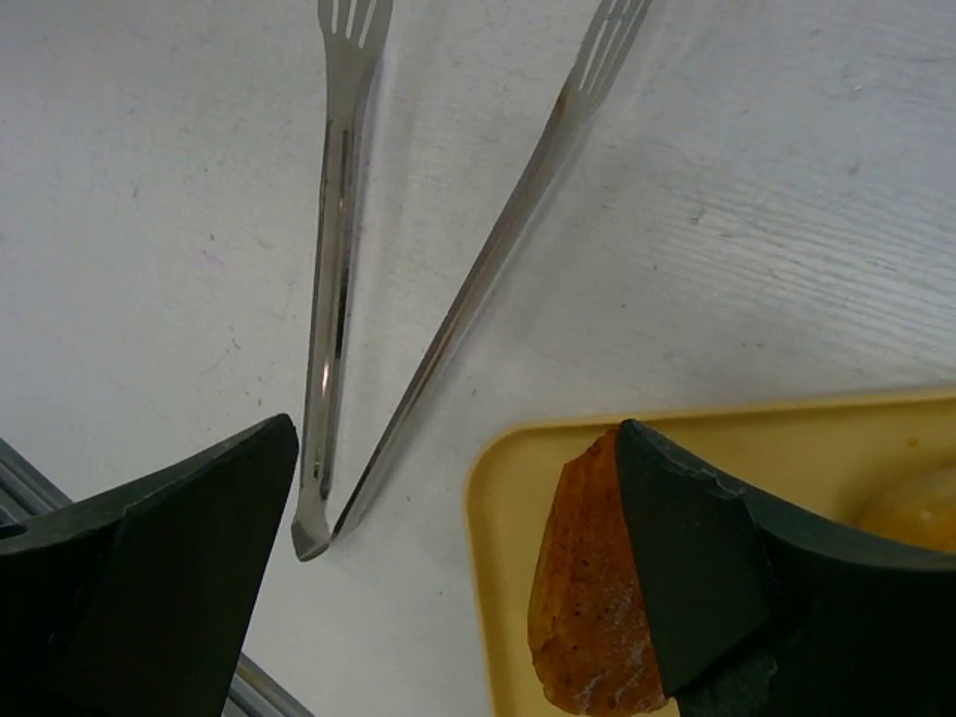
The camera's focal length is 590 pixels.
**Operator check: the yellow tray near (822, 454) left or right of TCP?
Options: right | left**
right

